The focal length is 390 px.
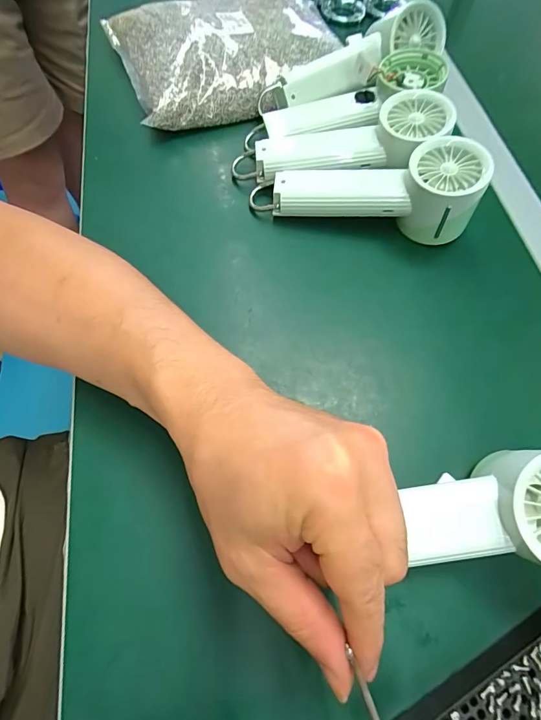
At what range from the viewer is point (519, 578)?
23.7cm

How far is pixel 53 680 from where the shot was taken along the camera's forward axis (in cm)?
32.7

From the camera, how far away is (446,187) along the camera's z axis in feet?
1.017

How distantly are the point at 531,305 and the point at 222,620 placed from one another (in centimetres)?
32.8

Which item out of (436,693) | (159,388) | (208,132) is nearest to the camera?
(159,388)

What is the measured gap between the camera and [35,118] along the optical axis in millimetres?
619

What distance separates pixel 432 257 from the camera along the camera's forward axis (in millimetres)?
352

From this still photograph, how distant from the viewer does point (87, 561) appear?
241 mm

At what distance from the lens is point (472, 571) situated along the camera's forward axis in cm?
24.2

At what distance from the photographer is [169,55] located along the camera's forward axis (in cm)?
40.2

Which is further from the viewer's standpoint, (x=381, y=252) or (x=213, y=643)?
(x=381, y=252)

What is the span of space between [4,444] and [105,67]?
427mm

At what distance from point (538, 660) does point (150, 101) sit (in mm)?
528

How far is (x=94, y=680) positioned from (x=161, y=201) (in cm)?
36.8

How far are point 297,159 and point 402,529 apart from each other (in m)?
0.318

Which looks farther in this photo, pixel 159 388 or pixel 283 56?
pixel 283 56

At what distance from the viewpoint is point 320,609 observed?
0.159 metres

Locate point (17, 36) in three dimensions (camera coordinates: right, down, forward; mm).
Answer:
(-366, -469, 570)

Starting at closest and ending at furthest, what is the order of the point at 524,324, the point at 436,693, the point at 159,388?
the point at 159,388, the point at 436,693, the point at 524,324

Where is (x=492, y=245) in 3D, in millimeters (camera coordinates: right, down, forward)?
(192, -99, 341)

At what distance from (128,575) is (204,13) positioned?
56.4cm

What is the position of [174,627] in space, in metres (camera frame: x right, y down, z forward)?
(-0.054, 0.150, 0.221)

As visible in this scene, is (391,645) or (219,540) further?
(391,645)
